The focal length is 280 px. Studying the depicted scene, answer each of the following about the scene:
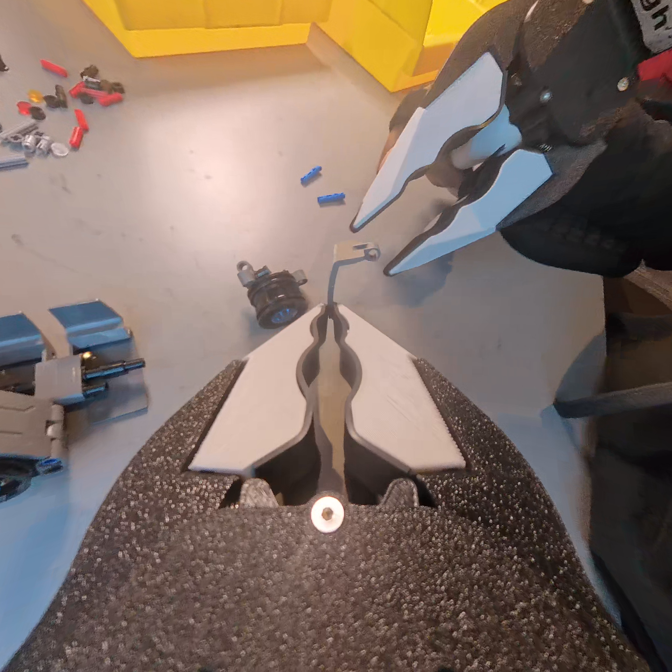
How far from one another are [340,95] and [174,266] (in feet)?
0.866

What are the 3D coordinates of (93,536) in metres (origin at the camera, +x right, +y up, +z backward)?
(-0.089, -0.074, -0.104)

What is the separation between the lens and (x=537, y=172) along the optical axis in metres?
0.154

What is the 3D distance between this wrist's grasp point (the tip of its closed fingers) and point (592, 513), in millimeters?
204

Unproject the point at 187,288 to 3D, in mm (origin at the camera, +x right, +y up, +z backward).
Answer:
(-91, 29, -172)

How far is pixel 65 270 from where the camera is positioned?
157mm

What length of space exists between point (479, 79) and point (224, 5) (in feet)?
0.761

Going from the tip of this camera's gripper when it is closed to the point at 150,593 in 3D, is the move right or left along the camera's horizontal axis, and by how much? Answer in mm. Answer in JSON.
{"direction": "left", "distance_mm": 28}

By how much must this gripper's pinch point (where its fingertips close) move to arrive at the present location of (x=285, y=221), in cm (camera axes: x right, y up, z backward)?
(-3.8, 7.2, -6.0)

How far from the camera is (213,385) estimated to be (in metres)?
0.086

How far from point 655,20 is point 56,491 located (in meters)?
0.339

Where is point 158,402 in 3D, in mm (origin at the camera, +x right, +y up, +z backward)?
(-91, -34, -145)

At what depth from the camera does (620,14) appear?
0.443ft

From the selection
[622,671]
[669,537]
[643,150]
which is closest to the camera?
[622,671]

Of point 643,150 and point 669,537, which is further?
point 643,150

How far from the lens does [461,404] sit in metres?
0.080

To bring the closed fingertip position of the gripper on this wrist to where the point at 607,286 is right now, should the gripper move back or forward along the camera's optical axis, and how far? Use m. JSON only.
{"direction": "forward", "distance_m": 0.151}

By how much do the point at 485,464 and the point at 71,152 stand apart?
11.21 inches

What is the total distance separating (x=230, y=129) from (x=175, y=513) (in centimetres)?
27.9

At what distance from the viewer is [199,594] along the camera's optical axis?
4.3 cm

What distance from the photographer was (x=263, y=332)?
0.174 meters

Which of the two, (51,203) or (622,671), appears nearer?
(622,671)

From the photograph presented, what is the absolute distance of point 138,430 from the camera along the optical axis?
0.138 m

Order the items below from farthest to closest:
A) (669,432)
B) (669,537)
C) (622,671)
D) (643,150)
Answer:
(643,150)
(669,432)
(669,537)
(622,671)

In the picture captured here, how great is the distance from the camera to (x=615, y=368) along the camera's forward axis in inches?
9.20

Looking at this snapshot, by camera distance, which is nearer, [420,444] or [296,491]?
[420,444]

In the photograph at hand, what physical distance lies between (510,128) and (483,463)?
0.624 feet
